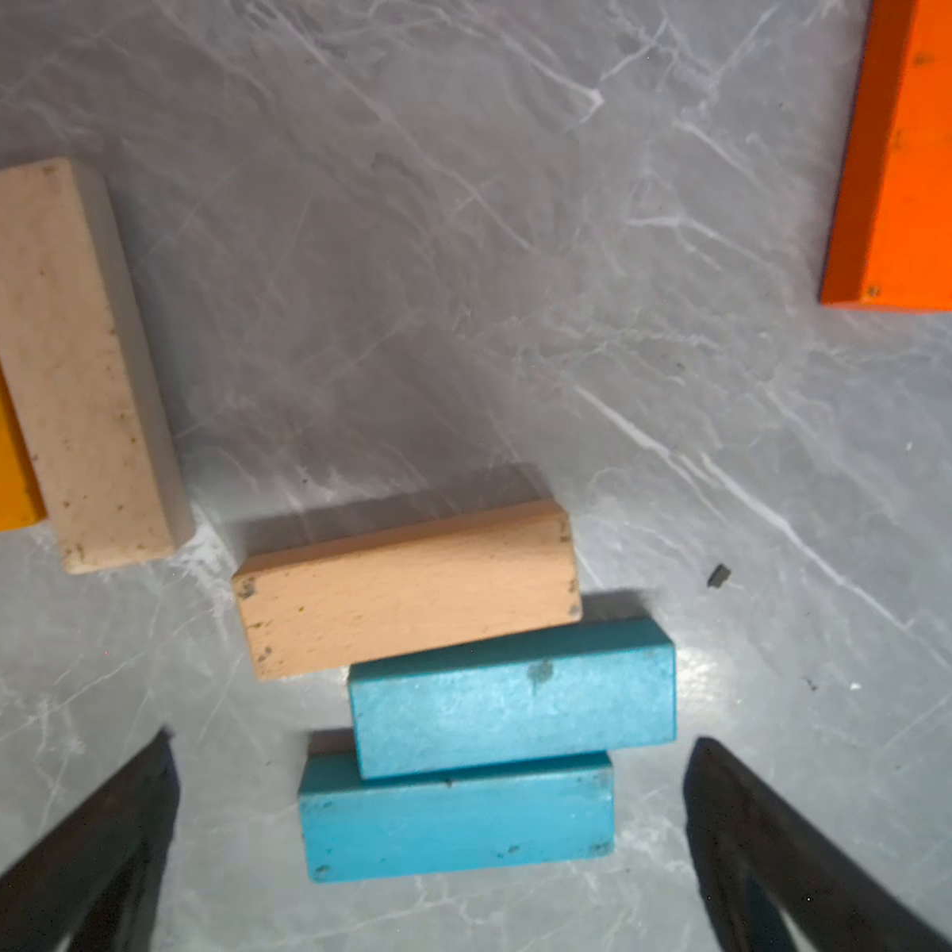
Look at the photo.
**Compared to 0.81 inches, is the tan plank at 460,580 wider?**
yes

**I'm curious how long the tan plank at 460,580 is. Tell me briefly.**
Lengthwise, the tan plank at 460,580 comes in at around 3.5 inches.

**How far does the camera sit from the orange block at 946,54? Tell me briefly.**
In this image, the depth of the orange block at 946,54 is roughly 4.7 inches.

